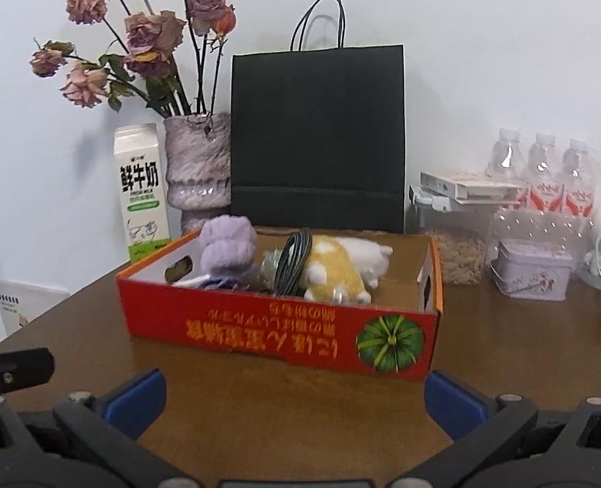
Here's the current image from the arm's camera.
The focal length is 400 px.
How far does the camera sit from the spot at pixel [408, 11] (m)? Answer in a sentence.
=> The estimated depth of the spot at pixel [408, 11] from the camera is 0.532m.
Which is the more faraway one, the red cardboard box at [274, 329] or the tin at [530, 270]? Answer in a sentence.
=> Between the red cardboard box at [274, 329] and the tin at [530, 270], the object deeper in the scene is the tin.
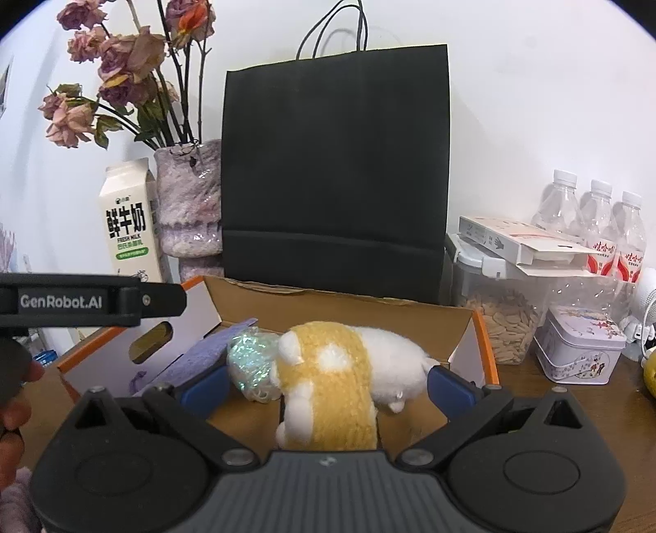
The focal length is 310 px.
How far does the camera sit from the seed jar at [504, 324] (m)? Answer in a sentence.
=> The estimated depth of the seed jar at [504, 324] from the camera is 0.281m.
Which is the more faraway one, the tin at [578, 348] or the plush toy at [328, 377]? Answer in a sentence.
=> Between the tin at [578, 348] and the plush toy at [328, 377], the object deeper in the scene is the tin.
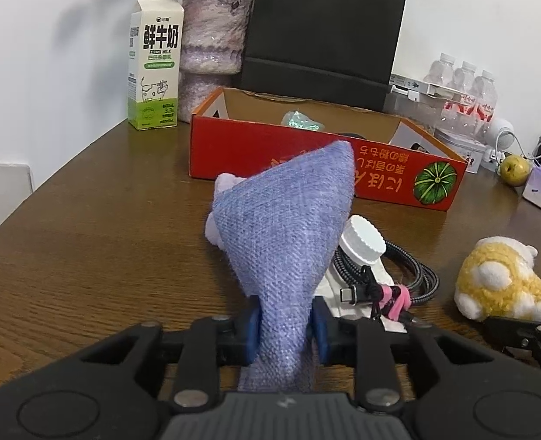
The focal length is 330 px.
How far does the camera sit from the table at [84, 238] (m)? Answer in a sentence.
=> The estimated depth of the table at [84, 238] from the camera is 0.236m.
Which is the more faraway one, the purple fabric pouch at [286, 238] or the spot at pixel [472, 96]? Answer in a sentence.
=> Between the purple fabric pouch at [286, 238] and the spot at pixel [472, 96], the object deeper in the scene is the spot at pixel [472, 96].
